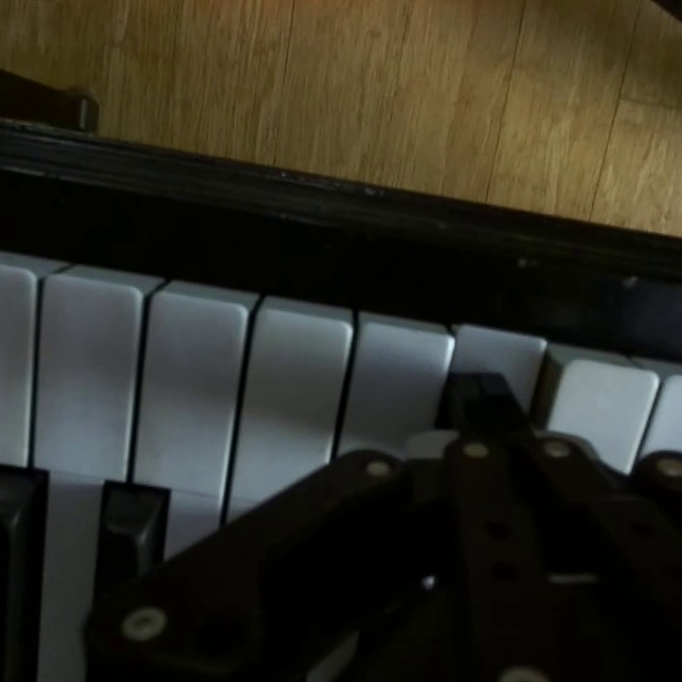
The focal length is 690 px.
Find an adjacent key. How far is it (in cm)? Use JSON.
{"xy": [600, 403], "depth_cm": 16.0}
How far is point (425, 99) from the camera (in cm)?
84.4
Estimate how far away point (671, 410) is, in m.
0.161
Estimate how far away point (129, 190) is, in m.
0.167
